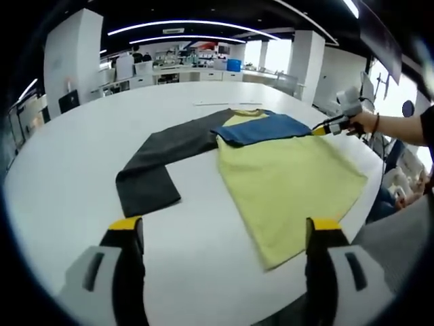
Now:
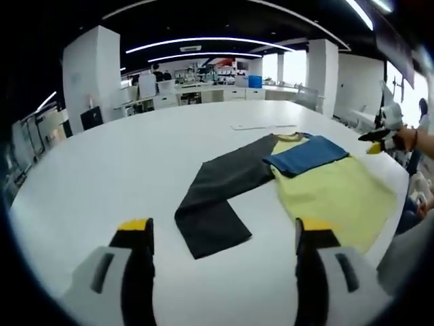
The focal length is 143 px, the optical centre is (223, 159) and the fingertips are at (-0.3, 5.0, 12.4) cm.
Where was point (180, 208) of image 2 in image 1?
[121, 172]
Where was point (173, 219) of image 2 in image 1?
[115, 182]
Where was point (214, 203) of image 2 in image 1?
[153, 168]
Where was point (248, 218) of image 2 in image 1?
[181, 183]
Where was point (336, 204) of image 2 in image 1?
[286, 177]
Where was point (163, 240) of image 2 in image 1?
[103, 200]
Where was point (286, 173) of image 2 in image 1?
[231, 143]
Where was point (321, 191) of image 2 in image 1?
[271, 163]
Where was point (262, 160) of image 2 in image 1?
[210, 130]
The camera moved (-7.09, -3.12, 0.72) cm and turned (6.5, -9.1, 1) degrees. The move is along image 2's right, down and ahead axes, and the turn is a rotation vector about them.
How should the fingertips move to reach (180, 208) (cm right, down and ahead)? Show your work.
Match in image 1: (121, 172)
Lens distortion: too large to triangulate
Estimated depth ≈ 21.9 cm
Right of the camera ≈ -7.1 cm
Down from the camera ≈ 8.1 cm
From the fingertips = (right, down, depth) - fingertips = (-7.1, 8.1, 21.9) - (-0.3, 5.0, 12.4) = (-6.8, 3.1, 9.5) cm
Between the fingers? no
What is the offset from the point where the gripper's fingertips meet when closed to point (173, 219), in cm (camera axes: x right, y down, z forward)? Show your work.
Match in image 1: (115, 182)
Lens distortion: too large to triangulate
Estimated depth ≈ 21.0 cm
Right of the camera ≈ -8.1 cm
Down from the camera ≈ 9.7 cm
From the fingertips = (right, down, depth) - fingertips = (-8.1, 9.7, 21.0) - (-0.3, 5.0, 12.4) = (-7.8, 4.7, 8.6) cm
Between the fingers? no
